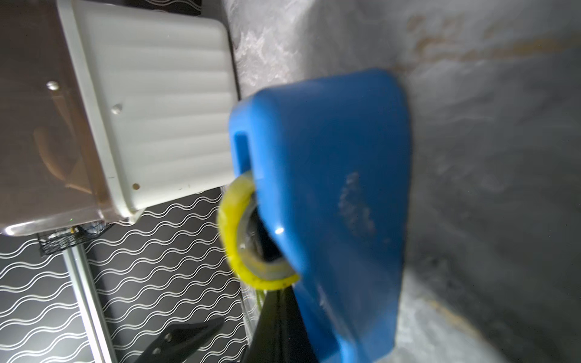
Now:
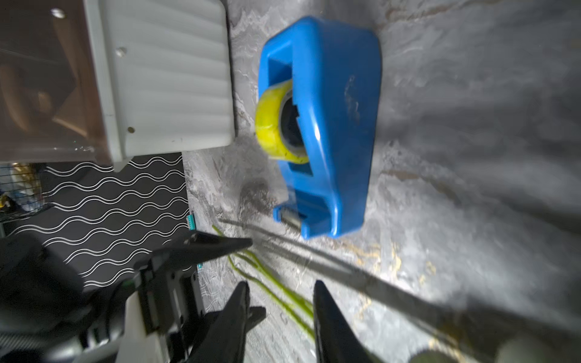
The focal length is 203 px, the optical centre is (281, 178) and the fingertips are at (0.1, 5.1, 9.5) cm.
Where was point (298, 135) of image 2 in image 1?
[275, 248]
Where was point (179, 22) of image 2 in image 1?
[175, 60]
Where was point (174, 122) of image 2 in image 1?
[179, 169]
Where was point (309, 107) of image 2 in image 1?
[278, 233]
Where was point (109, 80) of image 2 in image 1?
[107, 142]
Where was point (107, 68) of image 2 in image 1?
[105, 131]
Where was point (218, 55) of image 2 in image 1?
[221, 85]
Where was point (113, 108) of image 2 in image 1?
[115, 169]
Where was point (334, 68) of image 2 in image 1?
[314, 173]
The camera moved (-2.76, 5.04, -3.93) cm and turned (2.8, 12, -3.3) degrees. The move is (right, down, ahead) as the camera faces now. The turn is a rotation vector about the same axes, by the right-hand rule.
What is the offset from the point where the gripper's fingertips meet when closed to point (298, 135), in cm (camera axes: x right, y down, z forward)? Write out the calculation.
Same point in image 1: (275, 248)
Lens distortion: small
With the camera's turn undone = (275, 248) rotated by (-2.8, -12, 3.3) degrees = (226, 260)
Disparity in y = 260 - 135 = 125 px
Pixels from centre = 260 - 178 = 82 px
Depth = (focal length * move down - pixels from centre * move ahead) / disparity = (203 * 5.04 - 82 * (-3.93)) / 125 = (1023.12 - (-322.26)) / 125 = 1345.38 / 125 = 10.8 cm
Right of the camera ~ 0.9 cm
Down from the camera ~ -2.1 cm
Offset = (right, down, depth) - fingertips = (0.9, -2.1, 10.8) - (0.1, 5.1, 9.5) = (0.8, -7.2, 1.3) cm
Between the fingers? no
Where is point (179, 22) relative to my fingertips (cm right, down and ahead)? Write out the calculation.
Same point in image 1: (175, 60)
Lens distortion: small
With the camera's turn undone = (175, 60) rotated by (-2.8, -12, 3.3) degrees = (126, 50)
Disparity in x = 126 - 179 = -53 px
Pixels from centre = 126 - 281 = -155 px
Depth = (focal length * move right - pixels from centre * move ahead) / disparity = (203 * (-2.76) - (-155) * (-3.93)) / (-53) = (-560.28 - 609.15) / (-53) = -1169.43 / (-53) = 22.1 cm
Right of the camera ~ -11.1 cm
Down from the camera ~ -15.8 cm
Offset = (right, down, depth) - fingertips = (-11.1, -15.8, 22.1) - (0.1, 5.1, 9.5) = (-11.2, -20.9, 12.6) cm
Between the fingers? no
